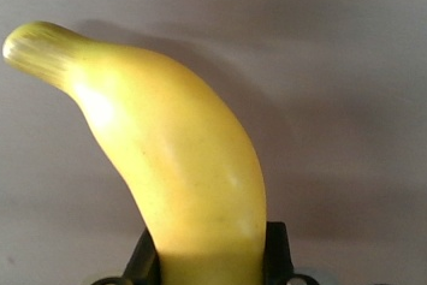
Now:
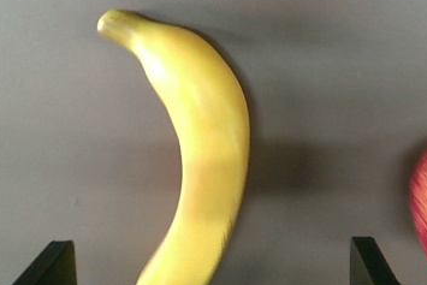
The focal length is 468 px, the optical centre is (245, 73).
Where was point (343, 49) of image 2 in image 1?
[388, 65]
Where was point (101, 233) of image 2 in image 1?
out of view
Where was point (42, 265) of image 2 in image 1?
on the gripper
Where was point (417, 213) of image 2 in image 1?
out of view
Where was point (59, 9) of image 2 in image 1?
out of view
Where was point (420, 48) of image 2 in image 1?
out of view
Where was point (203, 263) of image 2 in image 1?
out of view
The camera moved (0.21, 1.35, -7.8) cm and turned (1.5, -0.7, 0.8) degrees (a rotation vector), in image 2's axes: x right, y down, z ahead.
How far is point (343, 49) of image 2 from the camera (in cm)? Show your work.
In image 1: (388, 65)
Lens distortion: small
With the camera's turn undone = (388, 65) rotated by (-1.5, 0.7, -0.8) degrees = (394, 75)
Disparity in x = 394 - 343 = 51 px
Pixels from centre = 394 - 245 = 149 px
Depth = (focal length * move right - pixels from centre * move ahead) / disparity = (468 * 0.21 - 149 * (-7.8)) / 51 = (98.28 - (-1162.2)) / 51 = 1260.48 / 51 = 24.7 cm
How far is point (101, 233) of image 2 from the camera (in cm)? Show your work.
In image 1: out of view, so can't triangulate
Depth ≈ 29.2 cm
